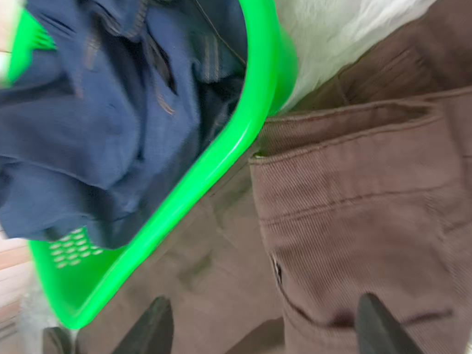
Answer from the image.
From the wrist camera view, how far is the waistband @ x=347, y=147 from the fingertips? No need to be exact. Looks like 9 cm.
